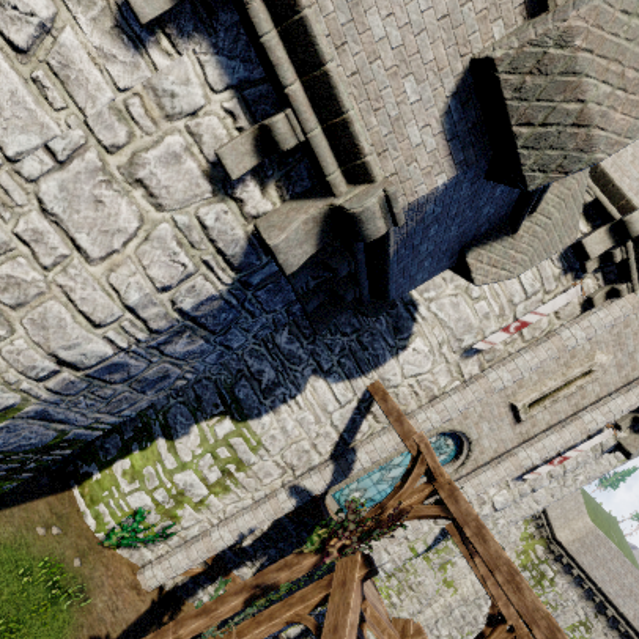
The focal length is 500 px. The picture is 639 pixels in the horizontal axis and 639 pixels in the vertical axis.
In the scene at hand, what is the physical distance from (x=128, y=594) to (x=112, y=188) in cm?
1031

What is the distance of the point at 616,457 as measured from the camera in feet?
67.4

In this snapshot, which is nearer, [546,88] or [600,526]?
[546,88]

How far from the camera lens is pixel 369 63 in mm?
4994

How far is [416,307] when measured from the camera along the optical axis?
1204cm

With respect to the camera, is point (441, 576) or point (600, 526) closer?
point (441, 576)

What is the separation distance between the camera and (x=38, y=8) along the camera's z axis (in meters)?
4.54

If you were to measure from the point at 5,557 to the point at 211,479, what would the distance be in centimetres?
451

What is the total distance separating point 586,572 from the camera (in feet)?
105

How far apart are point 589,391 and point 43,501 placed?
45.7ft

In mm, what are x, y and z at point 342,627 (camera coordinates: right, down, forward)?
(410, 5685, 8789)

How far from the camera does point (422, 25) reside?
4999 millimetres

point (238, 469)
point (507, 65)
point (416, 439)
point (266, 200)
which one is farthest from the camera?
point (238, 469)

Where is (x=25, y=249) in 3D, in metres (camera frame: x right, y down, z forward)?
(-3.08, -0.71, 5.19)

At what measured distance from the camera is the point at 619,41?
486 cm

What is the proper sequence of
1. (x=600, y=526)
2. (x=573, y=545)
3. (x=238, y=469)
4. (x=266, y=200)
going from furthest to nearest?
(x=600, y=526) > (x=573, y=545) > (x=238, y=469) > (x=266, y=200)

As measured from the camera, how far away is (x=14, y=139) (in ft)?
15.8

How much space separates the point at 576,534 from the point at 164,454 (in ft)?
108

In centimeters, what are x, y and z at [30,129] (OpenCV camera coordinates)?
(-275, -178, 484)

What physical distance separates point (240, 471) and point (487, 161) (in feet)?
29.6

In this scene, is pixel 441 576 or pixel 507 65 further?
pixel 441 576

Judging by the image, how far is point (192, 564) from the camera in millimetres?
11980

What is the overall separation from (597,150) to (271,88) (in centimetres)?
324
